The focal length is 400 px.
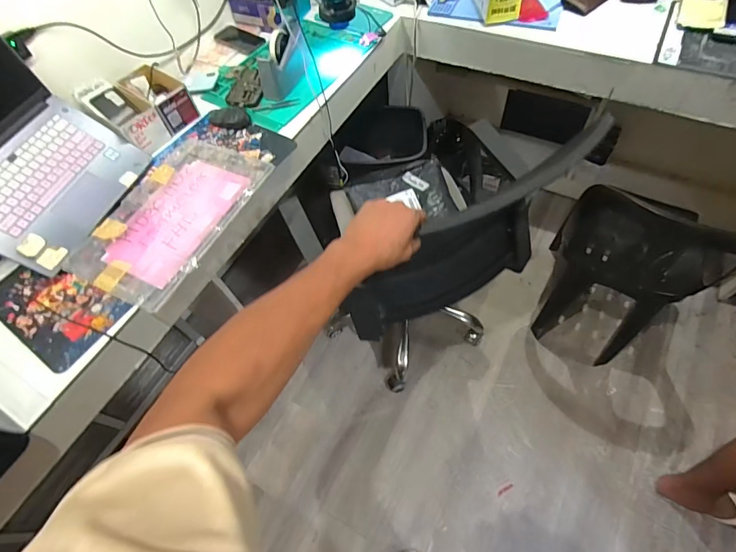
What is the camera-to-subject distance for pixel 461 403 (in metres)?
1.338

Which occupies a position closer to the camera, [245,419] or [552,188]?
[245,419]

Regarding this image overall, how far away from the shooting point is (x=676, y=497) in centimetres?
111.5

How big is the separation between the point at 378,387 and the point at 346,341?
202 millimetres

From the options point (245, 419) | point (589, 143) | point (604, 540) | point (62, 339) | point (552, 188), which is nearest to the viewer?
point (245, 419)

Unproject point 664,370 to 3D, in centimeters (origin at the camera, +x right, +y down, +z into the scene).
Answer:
(101.4, 32.4, 135.1)

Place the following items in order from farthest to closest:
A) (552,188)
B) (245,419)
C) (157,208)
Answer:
(552,188) → (157,208) → (245,419)

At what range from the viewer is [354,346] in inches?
57.09

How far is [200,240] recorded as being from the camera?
795mm

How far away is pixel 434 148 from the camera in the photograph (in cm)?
175.4

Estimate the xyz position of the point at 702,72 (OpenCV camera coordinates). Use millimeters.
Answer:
(862, -525, 1017)

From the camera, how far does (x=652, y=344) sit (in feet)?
4.561

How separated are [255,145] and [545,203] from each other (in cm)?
138.3

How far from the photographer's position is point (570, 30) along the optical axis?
3.738ft

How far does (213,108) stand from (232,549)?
3.609 feet

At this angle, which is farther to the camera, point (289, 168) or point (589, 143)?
point (289, 168)

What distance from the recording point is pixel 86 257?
2.624 ft

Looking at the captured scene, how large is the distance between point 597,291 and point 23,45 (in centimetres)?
185.0

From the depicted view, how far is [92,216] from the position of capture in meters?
0.839

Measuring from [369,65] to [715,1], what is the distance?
100.7 centimetres

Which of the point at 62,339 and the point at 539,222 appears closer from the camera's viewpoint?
the point at 62,339

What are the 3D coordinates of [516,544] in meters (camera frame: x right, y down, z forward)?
(0.419, 0.757, 1.115)

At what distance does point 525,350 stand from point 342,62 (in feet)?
3.696
